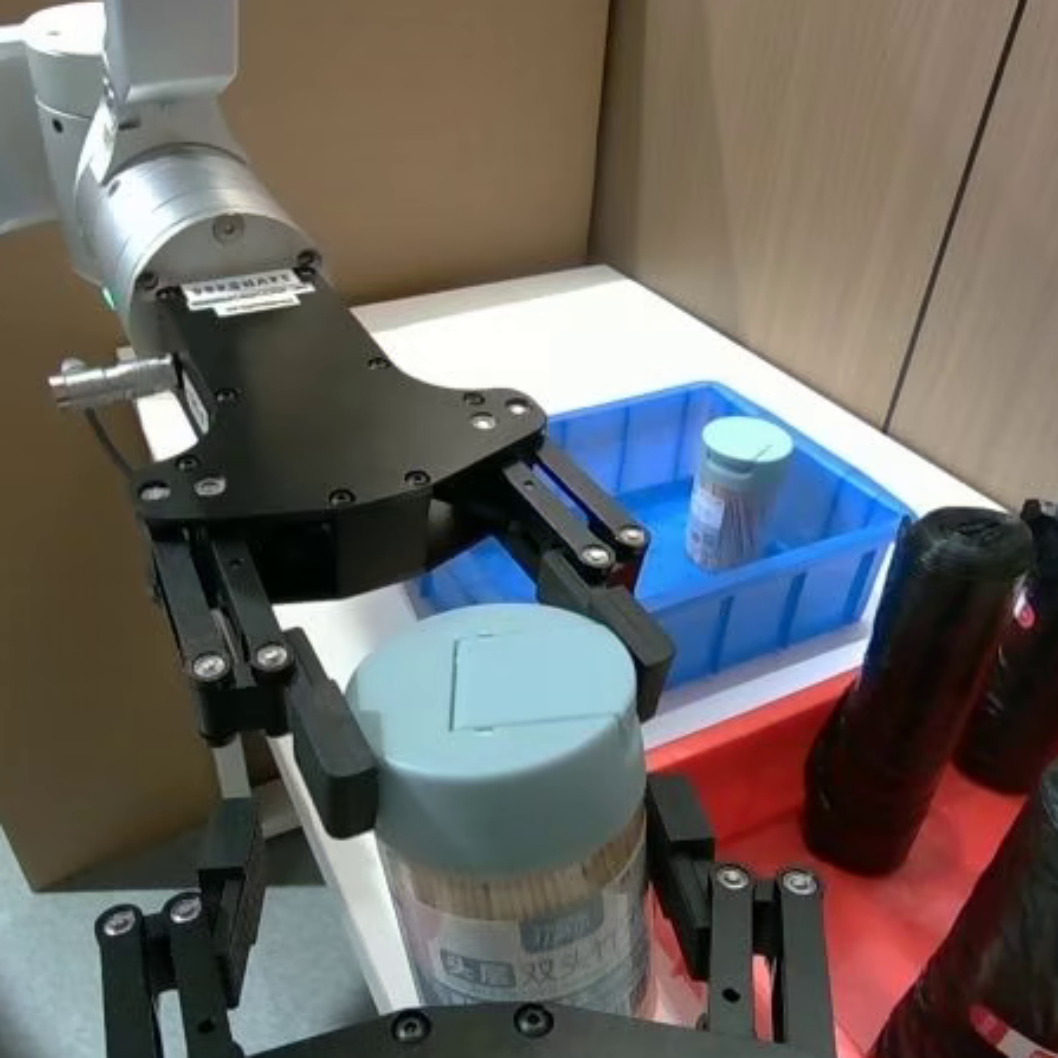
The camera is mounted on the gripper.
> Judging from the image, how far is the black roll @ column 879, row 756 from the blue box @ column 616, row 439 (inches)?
~10.9 in
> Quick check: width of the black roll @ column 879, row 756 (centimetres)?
Maybe 4.0 cm.
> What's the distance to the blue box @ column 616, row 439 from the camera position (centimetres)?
58.6 cm from the camera.
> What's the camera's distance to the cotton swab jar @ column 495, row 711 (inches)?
The camera is 5.7 in from the cotton swab jar @ column 495, row 711.
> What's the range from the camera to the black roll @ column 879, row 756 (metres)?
0.353 m from the camera.
